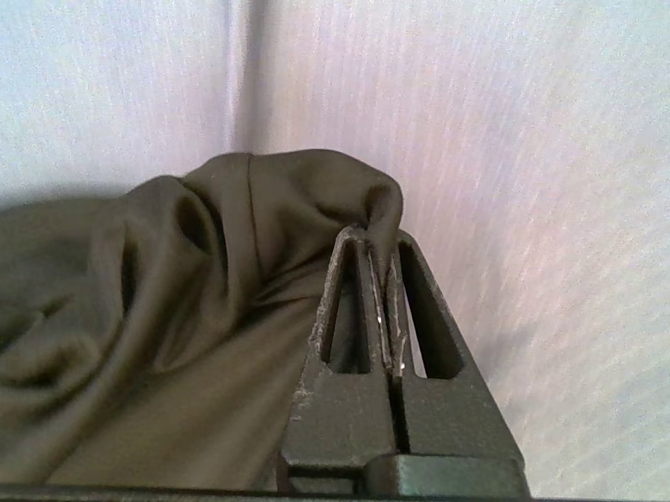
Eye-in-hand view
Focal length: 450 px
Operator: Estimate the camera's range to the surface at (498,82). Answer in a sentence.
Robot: Along the camera's viewing axis, the surface at (498,82) is 168 millimetres out.
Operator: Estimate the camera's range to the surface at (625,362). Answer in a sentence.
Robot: Along the camera's viewing axis, the surface at (625,362) is 157 millimetres out.
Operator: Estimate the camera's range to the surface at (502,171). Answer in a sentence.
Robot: Along the camera's viewing axis, the surface at (502,171) is 167 millimetres out.
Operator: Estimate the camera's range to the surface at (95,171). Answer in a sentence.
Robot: Along the camera's viewing axis, the surface at (95,171) is 178 millimetres out.
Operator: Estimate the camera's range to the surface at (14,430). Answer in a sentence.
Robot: Along the camera's viewing axis, the surface at (14,430) is 136 millimetres out.
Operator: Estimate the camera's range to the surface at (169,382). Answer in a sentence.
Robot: Along the camera's viewing axis, the surface at (169,382) is 140 millimetres out.
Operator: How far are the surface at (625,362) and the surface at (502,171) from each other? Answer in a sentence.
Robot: Measured in 3D, the distance from the surface at (625,362) to the surface at (502,171) is 81 millimetres.
